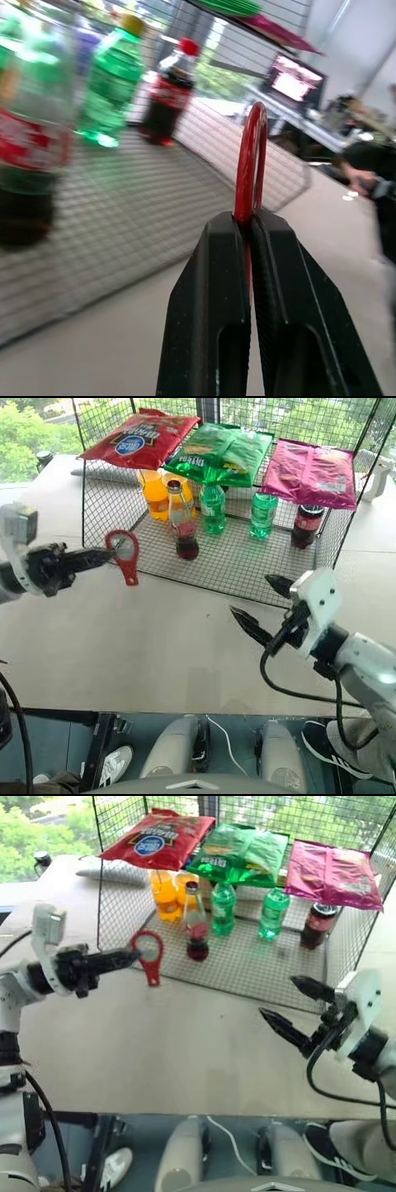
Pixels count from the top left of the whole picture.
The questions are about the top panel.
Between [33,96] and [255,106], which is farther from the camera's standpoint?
[33,96]

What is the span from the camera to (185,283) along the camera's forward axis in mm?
69

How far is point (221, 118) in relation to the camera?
699 mm

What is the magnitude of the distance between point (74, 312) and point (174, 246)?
0.114 meters

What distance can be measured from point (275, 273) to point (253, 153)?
1.47 inches

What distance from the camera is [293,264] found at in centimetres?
6.9

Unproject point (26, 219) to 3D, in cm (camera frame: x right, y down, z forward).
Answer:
(-13.1, 1.7, 25.5)

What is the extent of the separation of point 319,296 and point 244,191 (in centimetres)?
3.6

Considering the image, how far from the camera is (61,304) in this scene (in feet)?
0.708

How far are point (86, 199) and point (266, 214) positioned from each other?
0.838ft

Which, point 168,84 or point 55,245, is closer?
point 55,245

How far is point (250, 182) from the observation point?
0.090 meters

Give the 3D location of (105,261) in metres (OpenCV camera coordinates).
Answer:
(-0.072, 0.050, 0.259)

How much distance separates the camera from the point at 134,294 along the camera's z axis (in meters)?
0.244

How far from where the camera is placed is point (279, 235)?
0.077 meters

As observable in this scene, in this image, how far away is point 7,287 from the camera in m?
0.211
